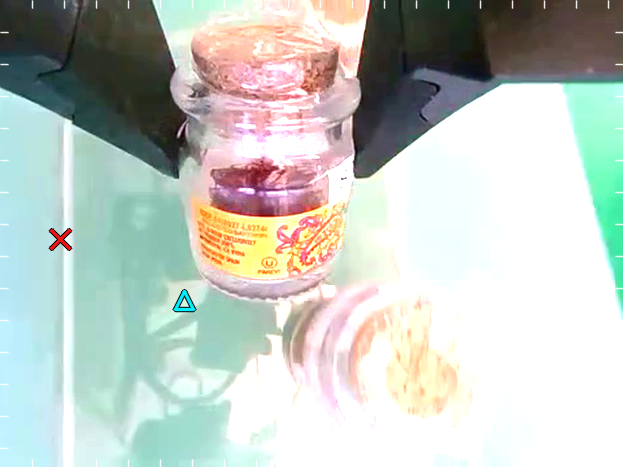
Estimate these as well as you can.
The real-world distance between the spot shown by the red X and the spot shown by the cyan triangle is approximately 4.8 centimeters.
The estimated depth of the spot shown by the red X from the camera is 14.6 centimeters.
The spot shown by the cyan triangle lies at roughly 14.7 centimeters from the camera.
